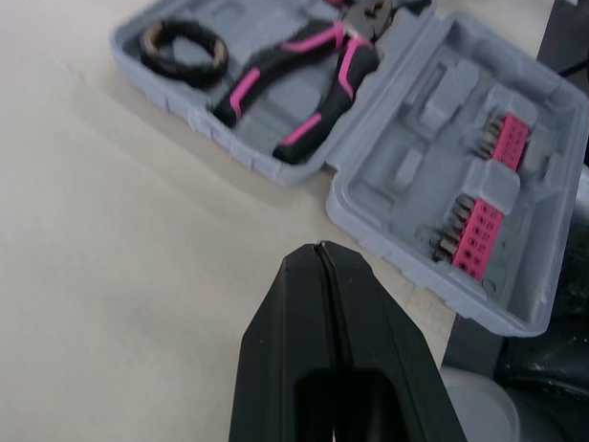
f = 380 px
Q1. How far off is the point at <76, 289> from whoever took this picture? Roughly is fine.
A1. ~15 centimeters

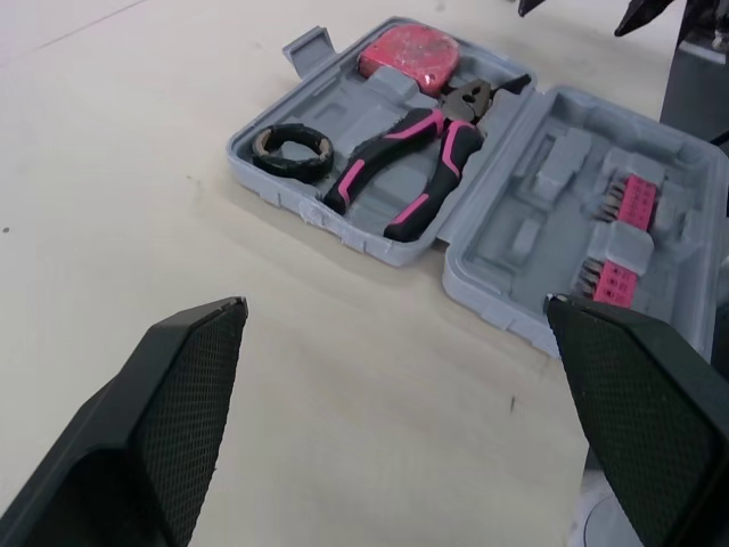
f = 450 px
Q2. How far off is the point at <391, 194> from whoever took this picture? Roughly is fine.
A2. ~23 centimeters

